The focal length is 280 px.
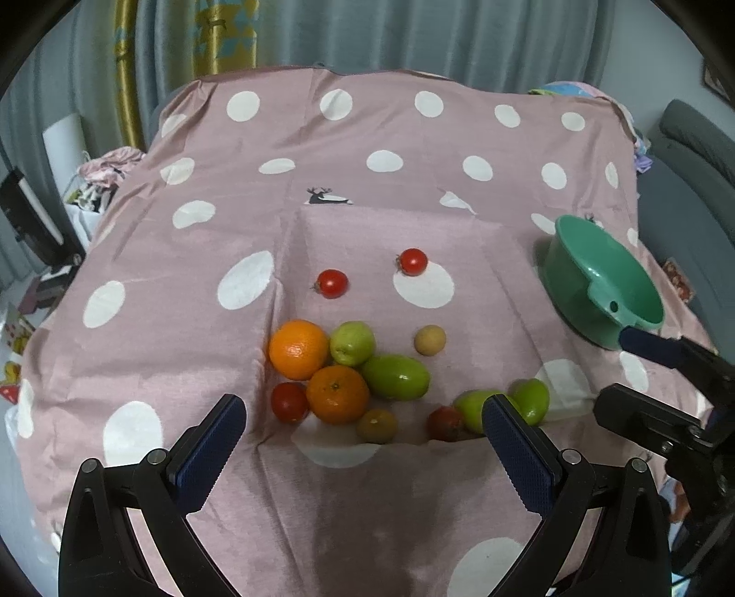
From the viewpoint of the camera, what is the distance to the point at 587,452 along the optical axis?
168 mm

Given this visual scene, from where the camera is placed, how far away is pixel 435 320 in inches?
10.68

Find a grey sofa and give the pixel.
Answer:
[689, 152]

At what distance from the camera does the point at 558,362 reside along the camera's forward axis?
0.215 metres

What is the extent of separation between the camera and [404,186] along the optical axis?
44.0 cm

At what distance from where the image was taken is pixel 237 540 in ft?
0.408

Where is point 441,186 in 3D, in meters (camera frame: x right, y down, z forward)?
(0.137, -0.228, 0.457)

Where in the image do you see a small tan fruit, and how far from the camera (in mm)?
[429,340], 233 mm

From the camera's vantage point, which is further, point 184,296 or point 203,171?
point 203,171

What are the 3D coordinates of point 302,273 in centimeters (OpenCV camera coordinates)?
(-6.3, -4.0, 27.8)

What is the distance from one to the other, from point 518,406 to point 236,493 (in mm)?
212

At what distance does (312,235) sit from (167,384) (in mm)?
218

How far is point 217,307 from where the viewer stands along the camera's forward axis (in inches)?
9.71

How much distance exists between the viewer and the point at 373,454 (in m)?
0.157

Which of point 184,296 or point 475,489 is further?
point 184,296

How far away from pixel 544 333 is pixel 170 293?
0.387 metres

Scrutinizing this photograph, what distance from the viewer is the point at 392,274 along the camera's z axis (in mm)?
306

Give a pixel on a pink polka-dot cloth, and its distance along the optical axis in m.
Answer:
(367, 183), 0.437 m

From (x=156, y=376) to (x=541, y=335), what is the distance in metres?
0.353

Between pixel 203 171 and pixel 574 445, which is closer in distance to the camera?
pixel 574 445
